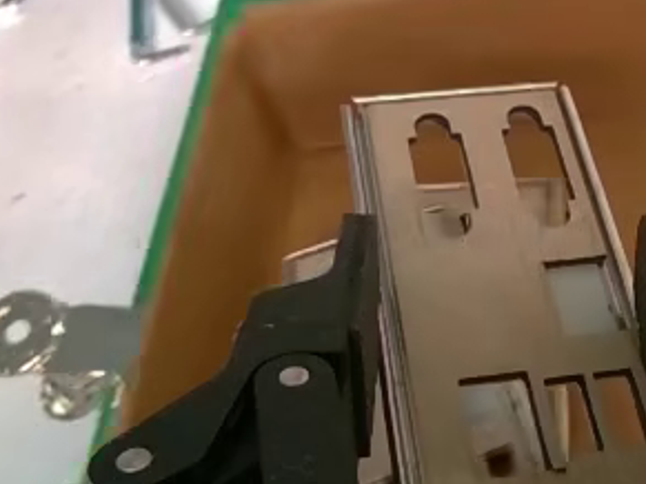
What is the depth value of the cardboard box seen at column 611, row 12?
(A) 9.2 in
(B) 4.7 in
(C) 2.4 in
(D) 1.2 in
(A) 9.2 in
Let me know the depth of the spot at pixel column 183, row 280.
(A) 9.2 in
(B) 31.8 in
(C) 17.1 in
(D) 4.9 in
(A) 9.2 in
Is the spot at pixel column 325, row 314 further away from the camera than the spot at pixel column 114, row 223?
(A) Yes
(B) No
(B) No
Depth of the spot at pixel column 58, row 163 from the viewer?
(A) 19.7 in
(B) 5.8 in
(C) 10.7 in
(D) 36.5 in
(A) 19.7 in
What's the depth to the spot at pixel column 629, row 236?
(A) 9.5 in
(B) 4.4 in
(A) 9.5 in
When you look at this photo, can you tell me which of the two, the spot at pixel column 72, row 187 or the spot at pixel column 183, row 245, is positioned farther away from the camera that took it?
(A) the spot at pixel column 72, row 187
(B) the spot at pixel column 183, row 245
(A) the spot at pixel column 72, row 187
